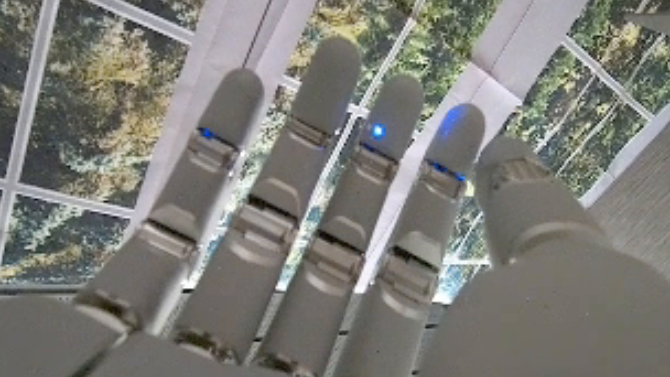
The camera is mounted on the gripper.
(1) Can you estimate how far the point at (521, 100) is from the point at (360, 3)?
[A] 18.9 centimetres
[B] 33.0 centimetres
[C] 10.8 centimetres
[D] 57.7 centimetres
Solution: B
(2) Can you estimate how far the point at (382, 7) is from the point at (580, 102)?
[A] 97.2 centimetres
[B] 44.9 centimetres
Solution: B
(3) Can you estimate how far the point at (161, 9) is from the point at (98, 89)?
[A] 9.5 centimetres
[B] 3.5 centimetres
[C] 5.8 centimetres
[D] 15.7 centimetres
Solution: A
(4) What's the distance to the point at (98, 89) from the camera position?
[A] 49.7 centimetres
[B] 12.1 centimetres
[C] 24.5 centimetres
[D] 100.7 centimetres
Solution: A
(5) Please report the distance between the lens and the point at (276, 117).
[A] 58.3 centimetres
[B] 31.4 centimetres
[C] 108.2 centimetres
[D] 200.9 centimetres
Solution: A
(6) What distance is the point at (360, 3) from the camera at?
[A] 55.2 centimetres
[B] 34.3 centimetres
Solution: A
